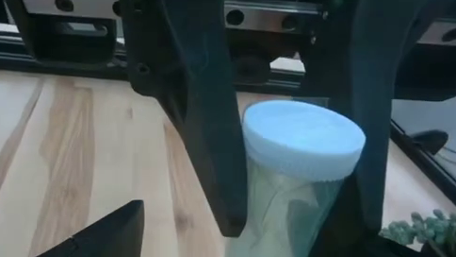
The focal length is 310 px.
To get the potted green plant over to the white cap at column 303, row 141, would it have to go right or left in the image?
left
Compared with the white cap at column 303, row 141, is the potted green plant closer to the camera or farther from it?
farther
Judging by the image, which way, down or up, should the white cap at column 303, row 141 go to reach the potted green plant?
down
